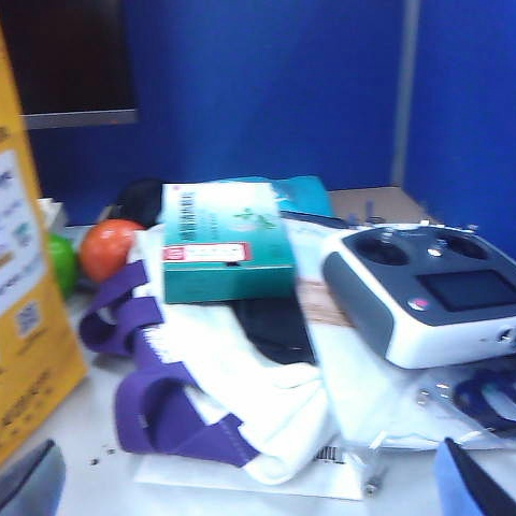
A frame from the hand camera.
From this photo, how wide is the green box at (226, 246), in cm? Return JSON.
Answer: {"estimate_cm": 10.3}
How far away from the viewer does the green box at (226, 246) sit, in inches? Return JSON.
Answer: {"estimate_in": 15.9}
